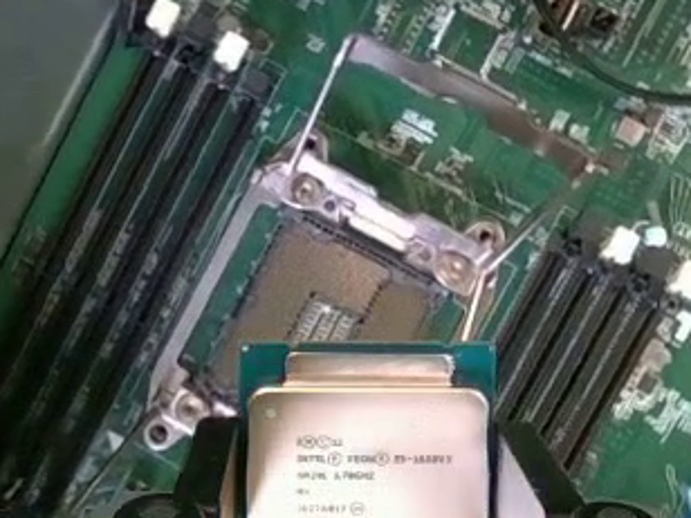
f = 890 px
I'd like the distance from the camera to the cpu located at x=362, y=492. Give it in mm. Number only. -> 140
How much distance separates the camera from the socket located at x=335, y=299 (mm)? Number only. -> 250
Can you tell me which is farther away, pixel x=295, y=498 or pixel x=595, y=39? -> pixel x=595, y=39
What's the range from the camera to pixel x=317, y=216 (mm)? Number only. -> 250
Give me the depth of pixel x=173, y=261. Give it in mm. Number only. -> 249
